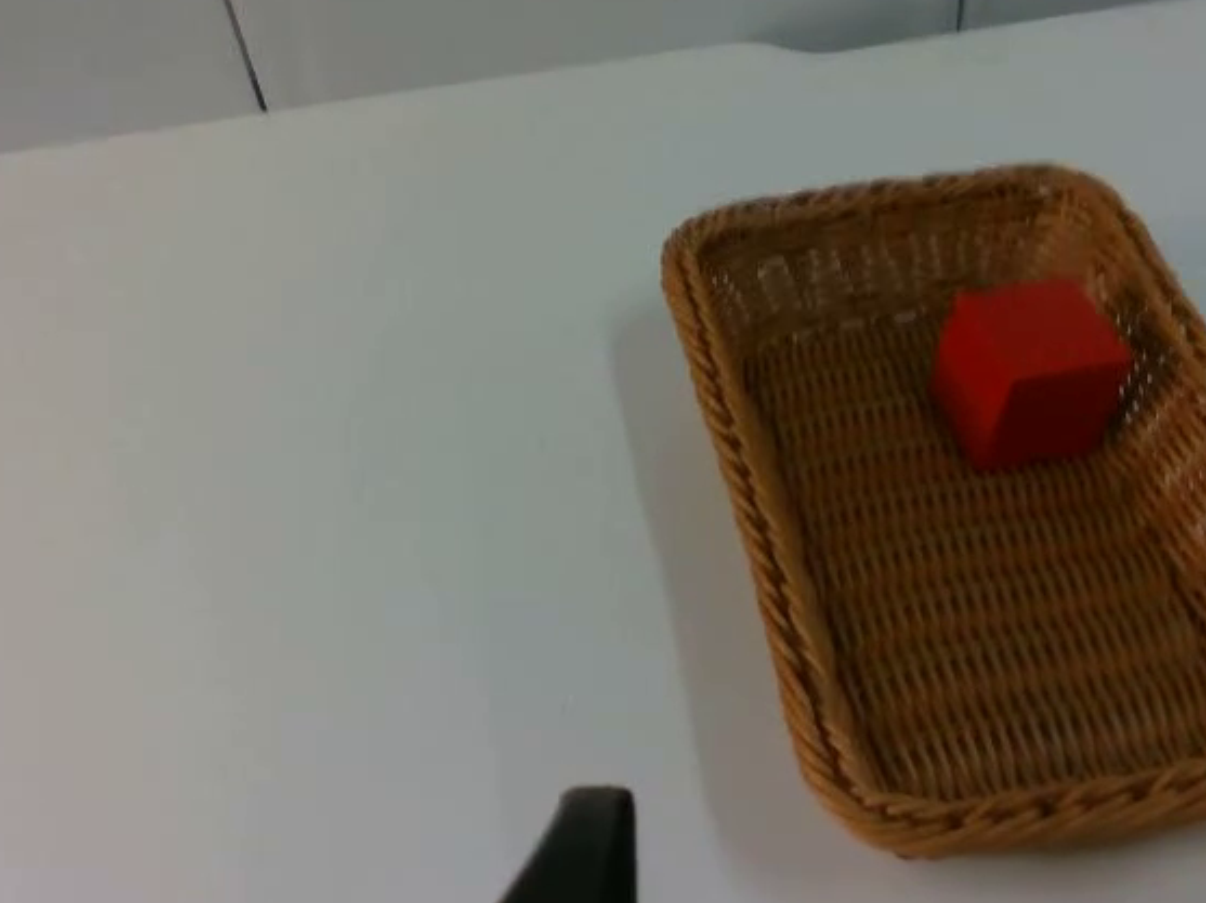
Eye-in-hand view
Operator: How far off is the basket near (728, 466) from whoever took this picture (centimeters)? Tell me briefly.
Robot: 45 cm.
Operator: Tell me how wide the cube near (1029, 371) is. I need it in centimeters. Tell me briefly.
Robot: Approximately 8 cm.
Operator: Tell me how far into the scene the cube near (1029, 371) sits, measured from the camera. I need it in centimeters. Tell me briefly.
Robot: The camera is 47 cm from the cube near (1029, 371).
